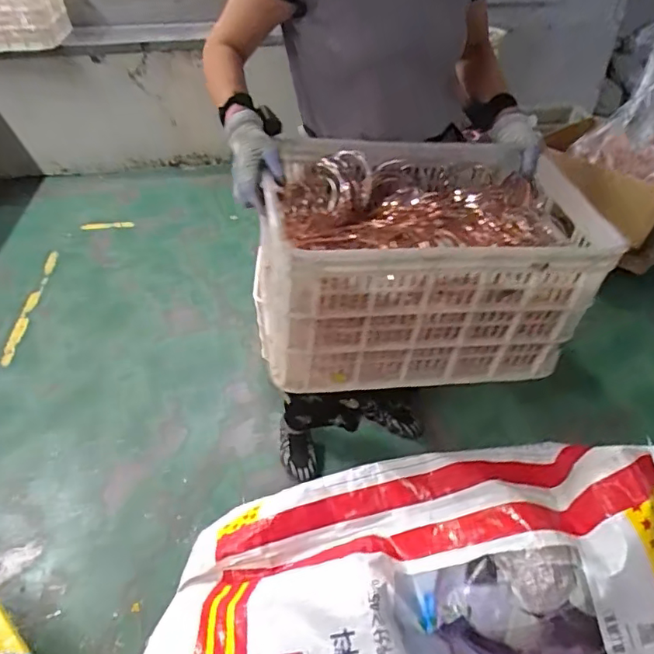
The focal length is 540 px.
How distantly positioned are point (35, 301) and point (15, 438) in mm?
675

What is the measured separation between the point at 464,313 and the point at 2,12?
2.119 metres

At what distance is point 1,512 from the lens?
4.767 feet

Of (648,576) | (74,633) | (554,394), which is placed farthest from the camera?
(554,394)

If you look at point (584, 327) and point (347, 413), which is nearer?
point (347, 413)

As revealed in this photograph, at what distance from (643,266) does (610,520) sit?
1602 millimetres

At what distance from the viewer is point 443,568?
818 millimetres

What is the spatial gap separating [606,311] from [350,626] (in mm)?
1649

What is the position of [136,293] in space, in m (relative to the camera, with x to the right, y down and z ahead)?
(-0.760, -0.135, 2.144)

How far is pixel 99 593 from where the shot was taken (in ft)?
4.329

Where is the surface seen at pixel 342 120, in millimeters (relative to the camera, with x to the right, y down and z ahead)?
(30, -384, 1003)

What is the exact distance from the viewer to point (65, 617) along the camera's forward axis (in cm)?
125.8

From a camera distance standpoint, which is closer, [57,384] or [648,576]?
[648,576]

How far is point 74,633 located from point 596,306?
6.317 feet

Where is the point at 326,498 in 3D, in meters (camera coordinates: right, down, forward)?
(-0.001, 0.306, 0.961)

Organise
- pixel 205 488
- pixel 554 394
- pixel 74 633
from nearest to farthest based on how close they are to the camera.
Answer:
pixel 74 633
pixel 205 488
pixel 554 394

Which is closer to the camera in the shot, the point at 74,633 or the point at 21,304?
the point at 74,633

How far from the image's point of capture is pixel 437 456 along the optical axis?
0.915 m

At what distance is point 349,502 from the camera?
0.949 m

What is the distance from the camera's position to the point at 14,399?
5.873 ft

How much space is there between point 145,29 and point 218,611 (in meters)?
2.207

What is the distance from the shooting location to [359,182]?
3.081 ft

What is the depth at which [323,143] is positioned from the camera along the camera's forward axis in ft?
3.089
